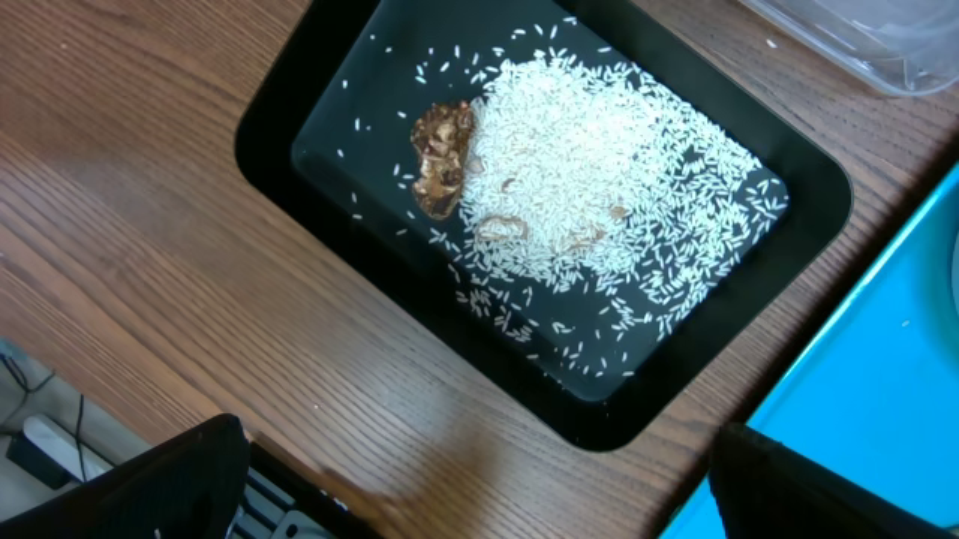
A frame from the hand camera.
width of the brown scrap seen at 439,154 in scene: 2.6 centimeters
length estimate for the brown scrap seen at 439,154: 5.9 centimeters
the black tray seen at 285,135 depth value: 28.8 centimeters
